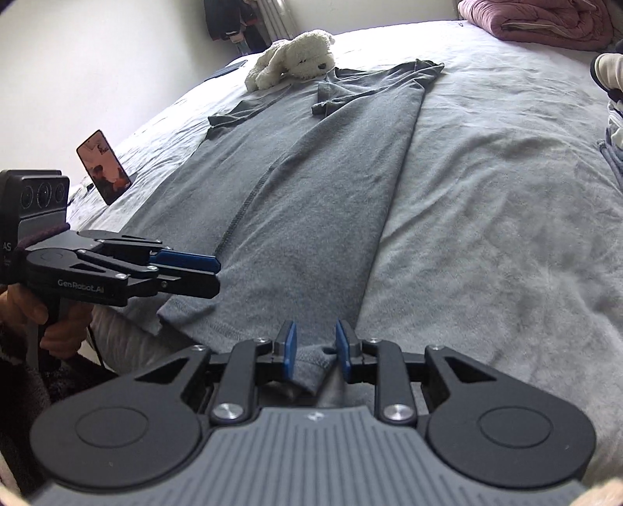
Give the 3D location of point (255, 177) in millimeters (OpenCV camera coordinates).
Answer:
(-63, -88, 305)

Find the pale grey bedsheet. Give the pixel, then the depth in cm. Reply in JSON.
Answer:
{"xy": [507, 233], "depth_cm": 16.2}

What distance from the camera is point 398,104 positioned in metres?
0.306

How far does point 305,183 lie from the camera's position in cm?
26.5

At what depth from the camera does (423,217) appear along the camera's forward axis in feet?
0.639

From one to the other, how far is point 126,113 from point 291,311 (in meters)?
2.097

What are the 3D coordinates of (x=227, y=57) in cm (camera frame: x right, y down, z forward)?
(-81.2, -189.7, 217.8)

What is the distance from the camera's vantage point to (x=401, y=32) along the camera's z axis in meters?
0.860

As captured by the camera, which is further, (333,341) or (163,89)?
(163,89)

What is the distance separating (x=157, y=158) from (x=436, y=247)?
1.963ft

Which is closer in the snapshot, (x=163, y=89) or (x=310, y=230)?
(x=310, y=230)

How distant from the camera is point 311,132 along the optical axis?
317mm

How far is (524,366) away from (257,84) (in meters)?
0.767

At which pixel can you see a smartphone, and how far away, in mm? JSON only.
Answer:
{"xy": [104, 171], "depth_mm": 475}

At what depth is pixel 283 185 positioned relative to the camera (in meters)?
0.275

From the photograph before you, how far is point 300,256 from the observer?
20.3 centimetres

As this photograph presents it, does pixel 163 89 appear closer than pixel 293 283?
No

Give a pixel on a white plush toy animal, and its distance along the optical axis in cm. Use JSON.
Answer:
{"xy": [296, 58], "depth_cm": 56.2}

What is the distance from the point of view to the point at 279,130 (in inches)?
15.56

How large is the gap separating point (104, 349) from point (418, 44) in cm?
95.3
